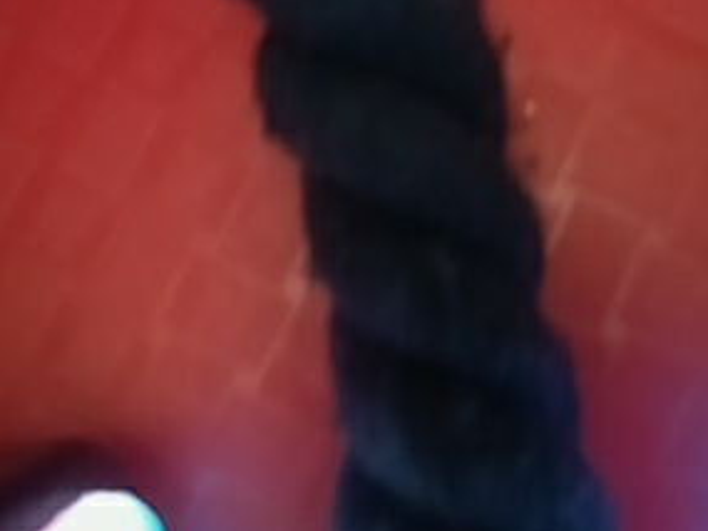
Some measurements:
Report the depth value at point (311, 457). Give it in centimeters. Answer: 7.4 centimeters.
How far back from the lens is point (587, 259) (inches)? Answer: 2.7 inches.
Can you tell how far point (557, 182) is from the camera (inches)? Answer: 2.8 inches.
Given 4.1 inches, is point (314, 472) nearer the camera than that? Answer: Yes.
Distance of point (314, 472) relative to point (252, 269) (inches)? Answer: 0.7 inches.
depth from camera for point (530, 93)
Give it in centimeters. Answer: 7.1 centimeters.
